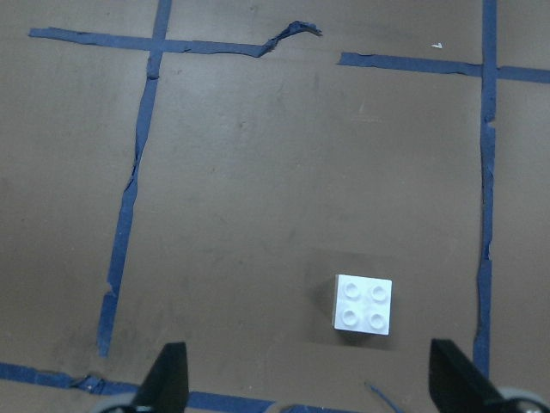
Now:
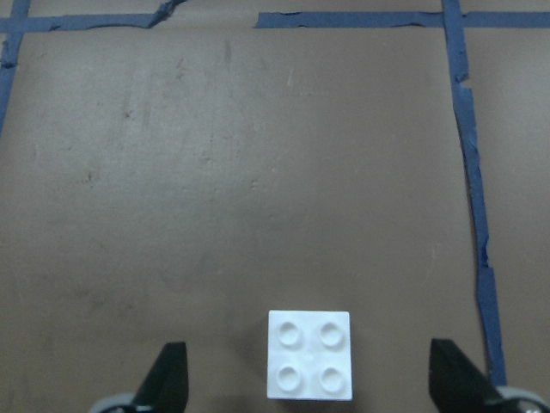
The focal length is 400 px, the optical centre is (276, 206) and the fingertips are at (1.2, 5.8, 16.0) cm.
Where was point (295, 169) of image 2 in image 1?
[359, 176]
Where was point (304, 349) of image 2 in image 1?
[360, 301]
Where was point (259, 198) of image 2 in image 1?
[333, 195]
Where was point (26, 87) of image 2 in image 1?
[166, 96]
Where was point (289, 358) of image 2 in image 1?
[350, 305]
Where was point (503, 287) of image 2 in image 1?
[496, 274]
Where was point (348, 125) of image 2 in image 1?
[401, 147]
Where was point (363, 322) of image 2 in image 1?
[398, 287]
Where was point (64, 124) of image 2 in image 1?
[194, 128]
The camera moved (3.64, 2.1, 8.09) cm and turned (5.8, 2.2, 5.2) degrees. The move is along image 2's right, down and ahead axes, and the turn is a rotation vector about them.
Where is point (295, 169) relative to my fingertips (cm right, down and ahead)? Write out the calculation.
In image 1: (359, 176)
Lens distortion: small
Without the rotation = (359, 176) rotated by (-5.8, -2.2, -5.2) degrees = (342, 210)
Parallax in x = 342 - 295 = 47 px
Pixels from centre = 342 - 276 = 66 px
Depth = (focal length × move right - pixels from centre × move ahead) / parallax = (400 × 3.64 - 66 × 8.09) / 47 = (1456 - 533.94) / 47 = 922.06 / 47 = 19.6 cm
Right of the camera = (x - centre x) × depth / focal length = (295 - 276) × 19.6 / 400 = 0.9 cm
Down from the camera = (y - centre y) × depth / focal length = (169 - 206) × 19.6 / 400 = -1.8 cm
Offset = (right, down, depth) - fingertips = (0.9, -1.8, 19.6) - (1.2, 5.8, 16.0) = (-0.3, -7.6, 3.6) cm
Between the fingers? no
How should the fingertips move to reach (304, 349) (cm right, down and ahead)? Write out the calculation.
In image 1: (360, 301)
Lens distortion: small
Without the rotation = (360, 301) rotated by (-5.8, -2.2, -5.2) degrees = (357, 336)
Parallax in x = 357 - 304 = 53 px
Pixels from centre = 357 - 276 = 81 px
Depth = (focal length × move right - pixels from centre × move ahead) / parallax = (400 × 3.64 - 81 × 8.09) / 53 = (1456 - 655.29) / 53 = 800.71 / 53 = 15.1 cm
Right of the camera = (x - centre x) × depth / focal length = (304 - 276) × 15.1 / 400 = 1.1 cm
Down from the camera = (y - centre y) × depth / focal length = (349 - 206) × 15.1 / 400 = 5.4 cm
Offset = (right, down, depth) - fingertips = (1.1, 5.4, 15.1) - (1.2, 5.8, 16.0) = (-0.1, -0.4, -0.9) cm
Between the fingers? yes
